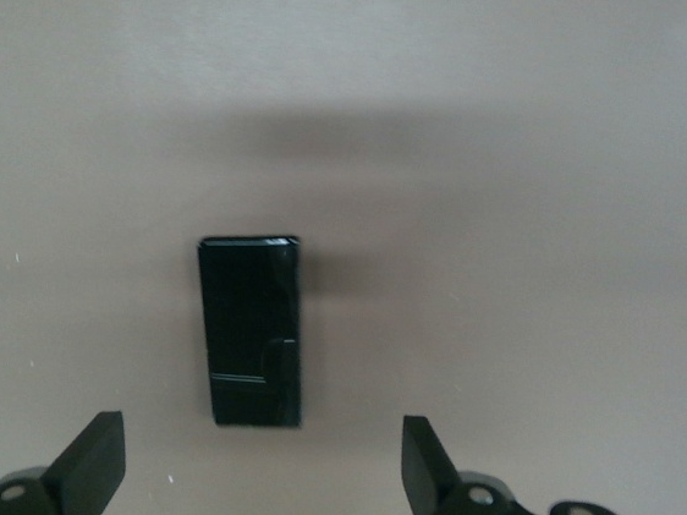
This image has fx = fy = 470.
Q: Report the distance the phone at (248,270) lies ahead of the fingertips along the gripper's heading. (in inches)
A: about 7.0 inches
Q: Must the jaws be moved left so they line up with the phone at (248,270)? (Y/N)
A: Y
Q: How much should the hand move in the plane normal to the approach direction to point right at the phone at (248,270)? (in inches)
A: 0.9 inches to the left; 1.1 inches up
